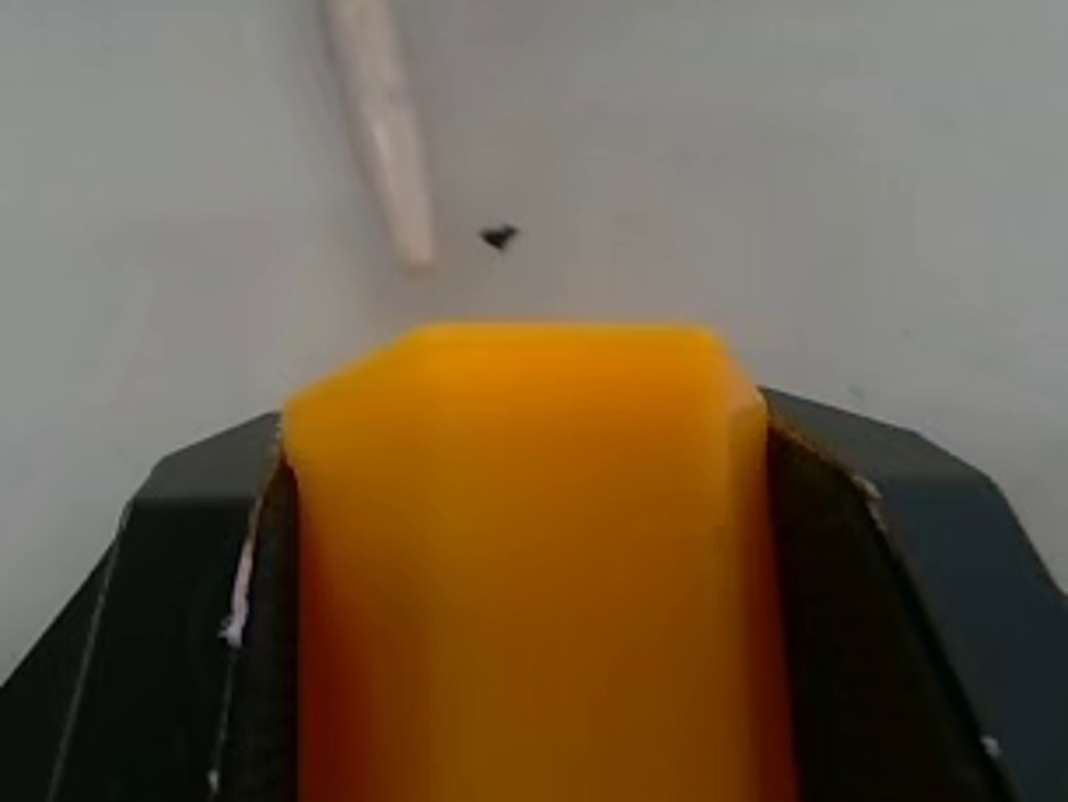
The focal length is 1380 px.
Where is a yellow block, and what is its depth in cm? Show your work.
Position in the image: (534, 506)
Edges: (301, 603), (770, 585)
Size in the image = √((770 − 301)² + (603 − 585)²) = 469 px
Physical size ≈ 2.8 cm
Depth = focal length × physical size ÷ size in the image = 1380 × 2.8 ÷ 469 = 8.2 cm
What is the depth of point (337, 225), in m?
0.10
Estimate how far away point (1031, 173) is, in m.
0.11
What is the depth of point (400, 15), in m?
0.11
